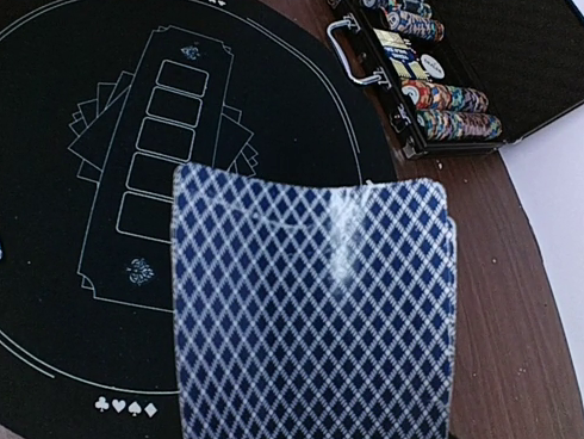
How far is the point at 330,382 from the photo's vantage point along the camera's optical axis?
69 mm

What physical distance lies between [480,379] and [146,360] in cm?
33.1

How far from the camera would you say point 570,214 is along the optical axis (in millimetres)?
488

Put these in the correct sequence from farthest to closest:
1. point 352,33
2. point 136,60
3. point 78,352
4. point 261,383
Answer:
point 352,33, point 136,60, point 78,352, point 261,383

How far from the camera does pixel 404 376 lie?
70 millimetres

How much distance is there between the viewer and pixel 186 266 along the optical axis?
0.07 m

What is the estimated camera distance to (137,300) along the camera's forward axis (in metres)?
0.26

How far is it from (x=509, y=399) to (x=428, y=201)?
1.407ft

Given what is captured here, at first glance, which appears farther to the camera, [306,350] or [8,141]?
[8,141]

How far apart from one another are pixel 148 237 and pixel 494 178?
47.6 centimetres

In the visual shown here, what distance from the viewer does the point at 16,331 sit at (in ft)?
0.69

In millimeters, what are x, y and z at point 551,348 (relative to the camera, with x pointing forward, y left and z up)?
(454, -351, -177)

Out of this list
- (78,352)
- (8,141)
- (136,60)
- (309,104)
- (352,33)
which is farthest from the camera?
(352,33)

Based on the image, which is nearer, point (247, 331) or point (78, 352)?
point (247, 331)

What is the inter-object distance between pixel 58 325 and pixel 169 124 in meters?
0.18

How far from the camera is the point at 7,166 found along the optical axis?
246mm

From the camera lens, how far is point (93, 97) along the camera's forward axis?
0.30 m

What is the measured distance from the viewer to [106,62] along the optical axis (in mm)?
317

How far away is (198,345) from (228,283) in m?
0.01

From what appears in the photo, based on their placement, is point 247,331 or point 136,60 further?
point 136,60

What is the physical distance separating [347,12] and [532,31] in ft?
0.92

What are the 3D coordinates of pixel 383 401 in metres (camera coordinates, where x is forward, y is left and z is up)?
(0.069, -0.017, -0.034)

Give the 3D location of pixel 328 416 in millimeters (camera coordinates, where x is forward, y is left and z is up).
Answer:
(68, -6, -36)
